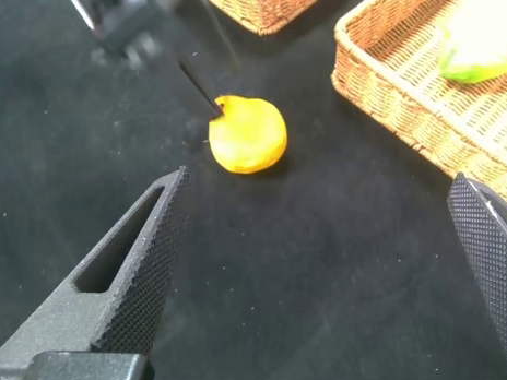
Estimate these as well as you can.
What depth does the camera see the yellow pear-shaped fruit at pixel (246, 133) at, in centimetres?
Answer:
32.1 cm
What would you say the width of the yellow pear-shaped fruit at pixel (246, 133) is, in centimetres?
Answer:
7.2 cm
